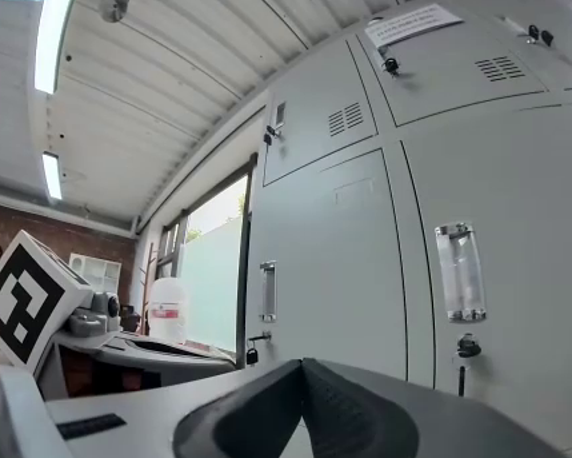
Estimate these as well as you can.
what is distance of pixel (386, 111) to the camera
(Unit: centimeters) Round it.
Roughly 30 cm.
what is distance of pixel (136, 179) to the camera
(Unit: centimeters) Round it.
Roughly 269 cm.
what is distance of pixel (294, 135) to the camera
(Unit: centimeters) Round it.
Roughly 44 cm.
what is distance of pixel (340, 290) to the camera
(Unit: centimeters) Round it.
Roughly 25 cm.
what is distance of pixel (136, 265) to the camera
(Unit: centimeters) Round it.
Roughly 355 cm.
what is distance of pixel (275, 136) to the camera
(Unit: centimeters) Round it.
Roughly 49 cm.
